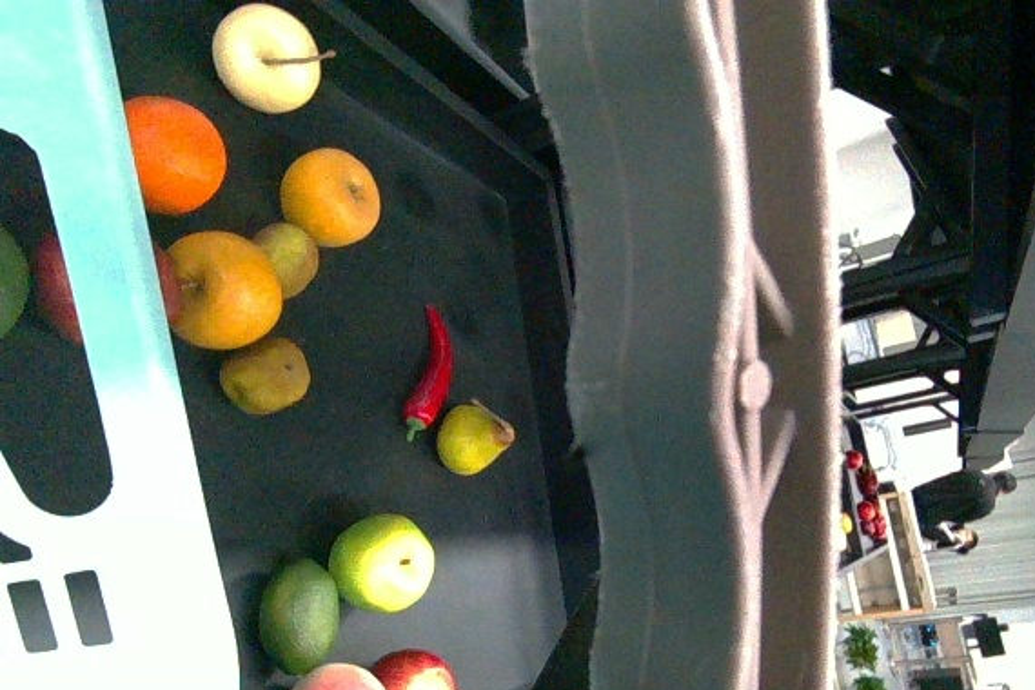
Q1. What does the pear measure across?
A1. 0.075 m, roughly.

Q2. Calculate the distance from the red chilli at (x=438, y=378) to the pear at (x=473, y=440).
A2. 0.074 m

